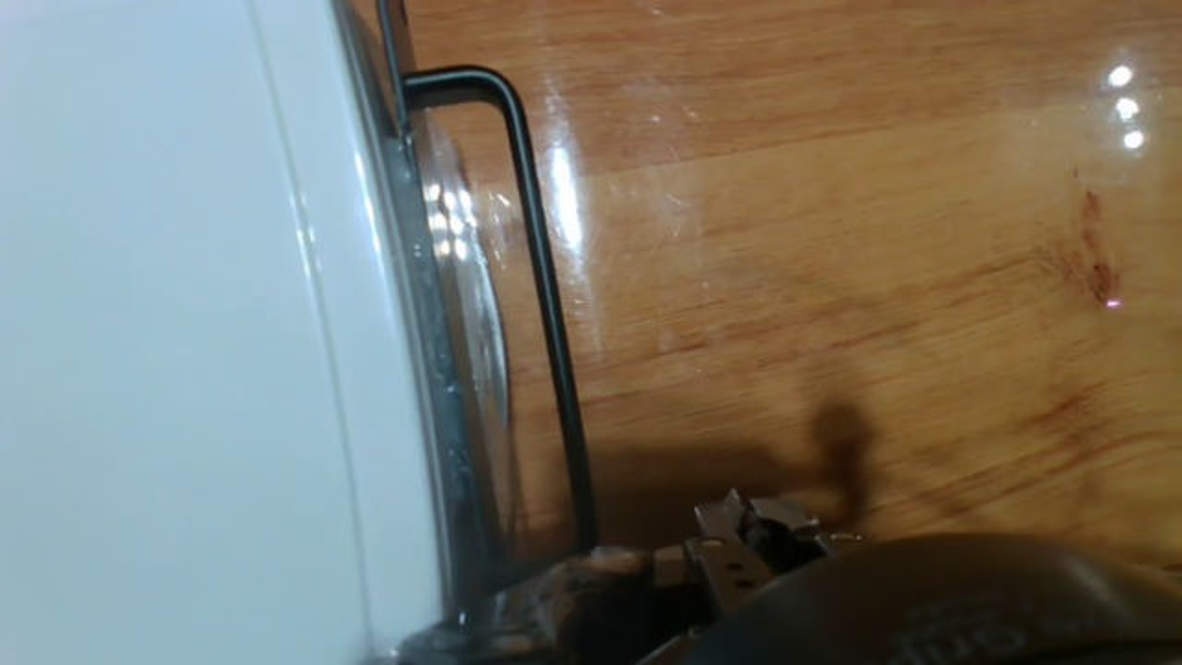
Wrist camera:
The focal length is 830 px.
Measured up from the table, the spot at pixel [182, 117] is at 7.9 in.
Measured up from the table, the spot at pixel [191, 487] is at 7.9 in.
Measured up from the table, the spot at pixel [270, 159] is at 7.8 in.
